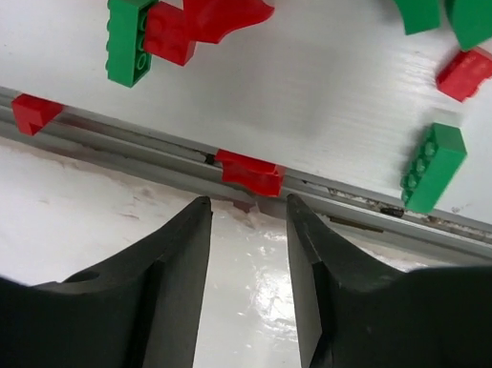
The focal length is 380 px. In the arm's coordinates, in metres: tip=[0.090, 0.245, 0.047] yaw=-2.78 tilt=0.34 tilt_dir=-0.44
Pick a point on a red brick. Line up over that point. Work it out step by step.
Red brick: pixel (250, 173)
Spot straight below the gripper: (263, 164)
Offset right in the image ≈ -0.006 m
Offset up in the image ≈ -0.007 m
Image right, in the arm's axes = (cos(yaw), sin(yaw)) = (cos(-2.78), sin(-2.78)) = (-0.935, -0.354)
Image up, in the arm's axes = (-sin(yaw), cos(yaw)) = (0.354, -0.935)
Move = offset right × image right + offset up × image up = -0.006 × (-0.935, -0.354) + (-0.007) × (0.354, -0.935) = (0.003, 0.009) m
Target = tip + move = (0.090, 0.245) + (0.003, 0.009) = (0.093, 0.254) m
Distance to move = √(0.003² + 0.009²) = 0.009 m
Lined up to begin with (within 0.02 m)? 0.009 < 0.02, so yes
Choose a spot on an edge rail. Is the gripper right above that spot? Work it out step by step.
Edge rail: pixel (145, 144)
Spot straight below the gripper: (263, 164)
Offset right in the image ≈ -0.067 m
Offset up in the image ≈ -0.009 m (measured in the arm's xy plane; from this camera angle, the point appears above the landing spot)
Image right, in the arm's axes = (cos(yaw), sin(yaw)) = (cos(-2.78), sin(-2.78)) = (-0.935, -0.354)
Image up, in the arm's axes = (-sin(yaw), cos(yaw)) = (0.354, -0.935)
Move = offset right × image right + offset up × image up = -0.067 × (-0.935, -0.354) + (-0.009) × (0.354, -0.935) = (0.059, 0.032) m
Target = tip + move = (0.090, 0.245) + (0.059, 0.032) = (0.149, 0.277) m
Distance to move = √(0.059² + 0.032²) = 0.067 m
Lined up (within 0.02 m)? 0.067 ≥ 0.02, so no
